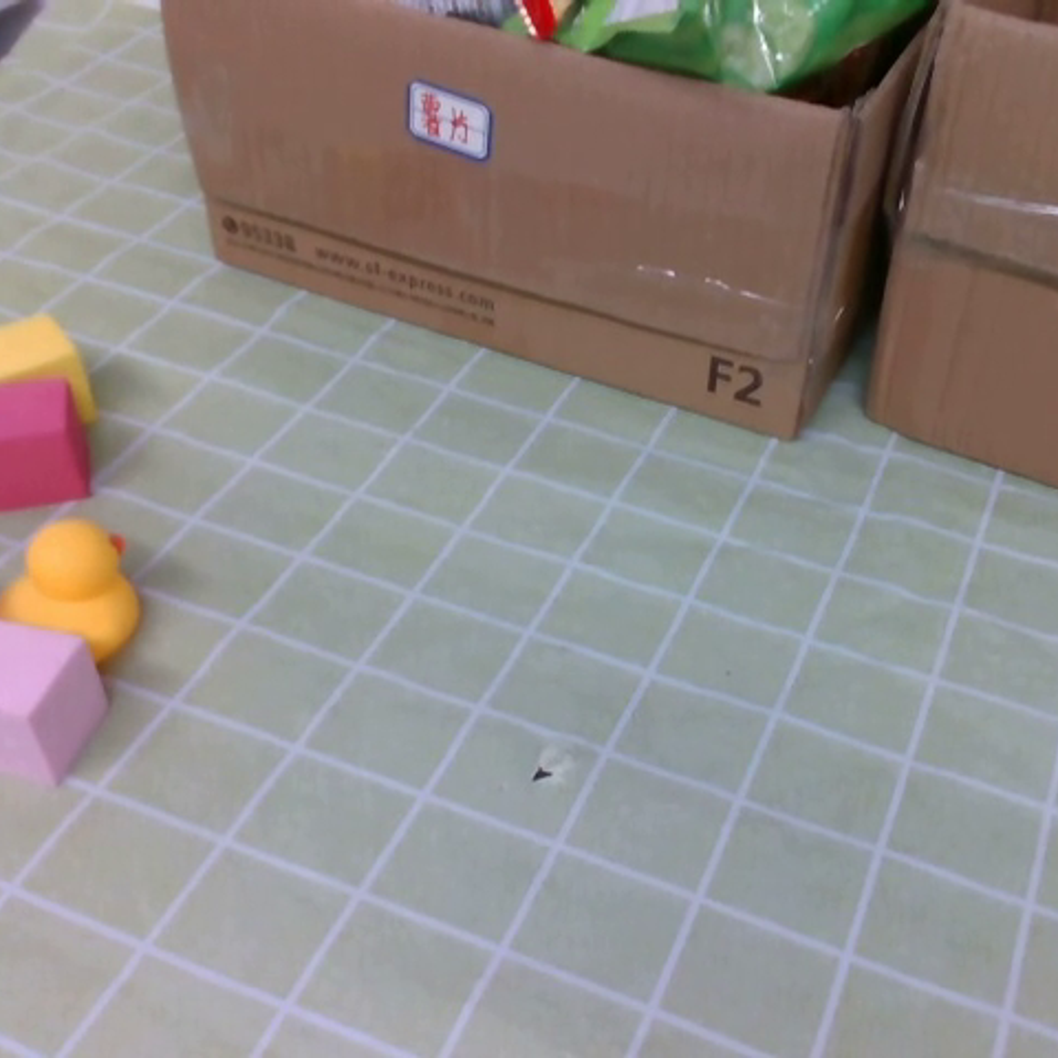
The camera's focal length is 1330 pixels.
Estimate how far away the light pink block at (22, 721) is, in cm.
42.2
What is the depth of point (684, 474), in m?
0.56
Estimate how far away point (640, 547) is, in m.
0.53
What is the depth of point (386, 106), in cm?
55.1
